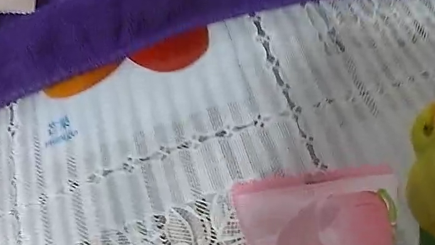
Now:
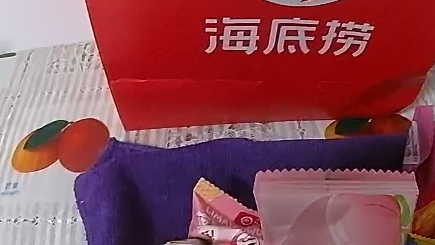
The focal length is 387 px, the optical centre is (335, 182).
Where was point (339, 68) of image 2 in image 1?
out of view
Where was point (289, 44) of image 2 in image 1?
out of view
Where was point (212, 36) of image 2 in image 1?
out of view
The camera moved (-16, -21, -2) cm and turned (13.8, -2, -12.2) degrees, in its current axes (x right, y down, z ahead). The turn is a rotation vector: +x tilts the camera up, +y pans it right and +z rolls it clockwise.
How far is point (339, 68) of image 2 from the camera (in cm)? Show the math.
Match in image 1: out of view, so can't triangulate
Estimated depth ≈ 23.8 cm
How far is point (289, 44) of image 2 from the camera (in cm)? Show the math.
Match in image 1: out of view, so can't triangulate
Estimated depth ≈ 21.0 cm
